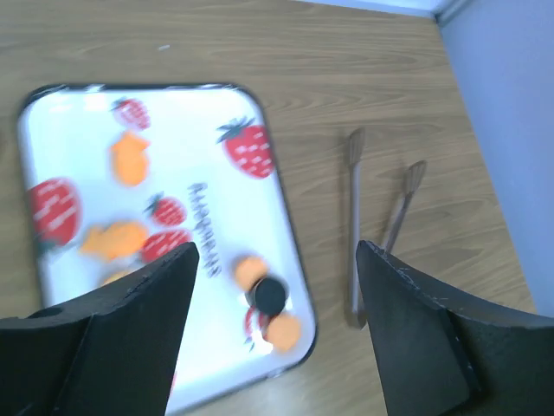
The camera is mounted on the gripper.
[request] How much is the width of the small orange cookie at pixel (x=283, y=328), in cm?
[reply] 3.8 centimetres.
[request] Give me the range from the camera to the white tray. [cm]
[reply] 35.8 centimetres.
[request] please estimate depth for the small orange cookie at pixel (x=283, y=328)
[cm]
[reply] 38.2 centimetres.
